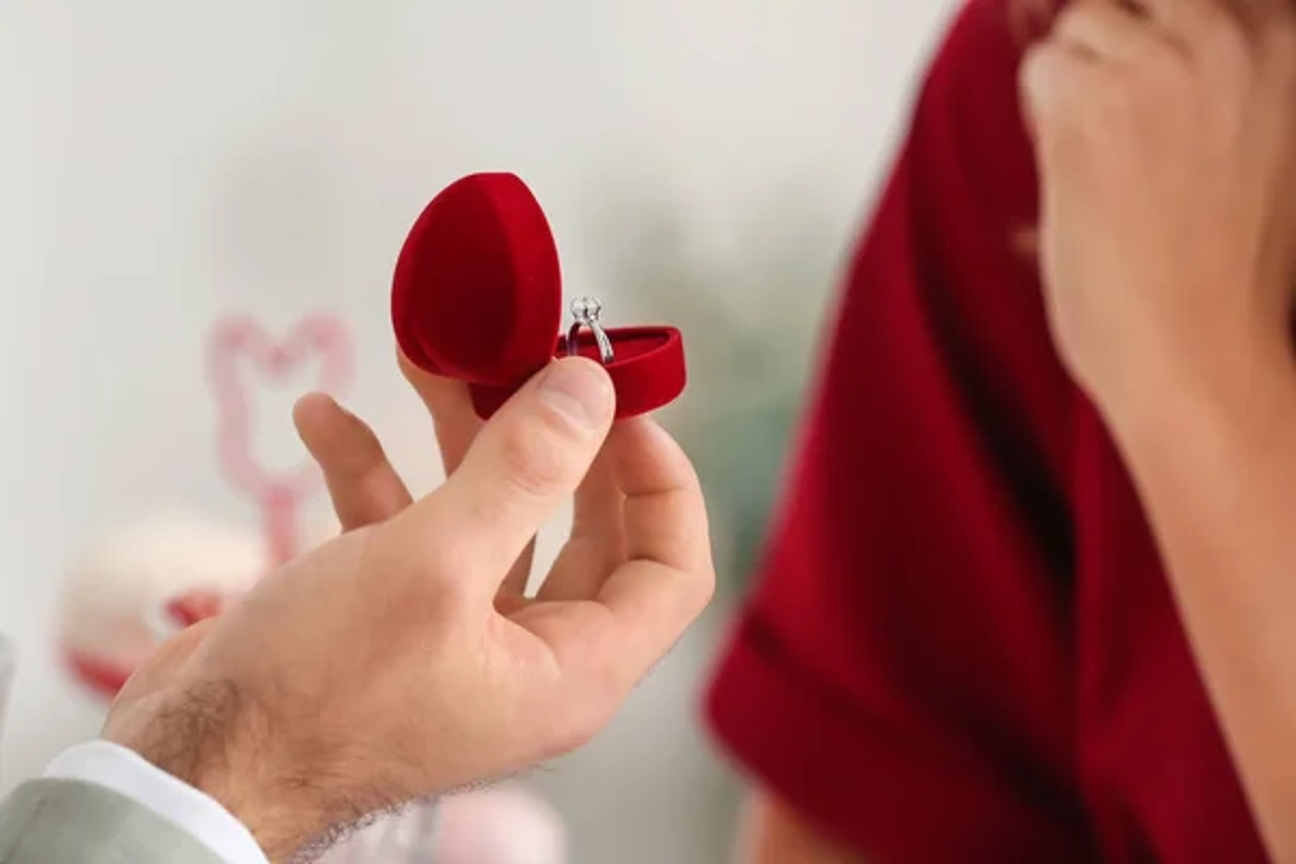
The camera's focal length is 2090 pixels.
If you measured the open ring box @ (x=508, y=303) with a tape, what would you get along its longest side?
around 7.2 cm

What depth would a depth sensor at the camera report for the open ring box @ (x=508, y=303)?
around 48.6 cm

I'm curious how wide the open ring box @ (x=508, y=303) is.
around 4.0 cm

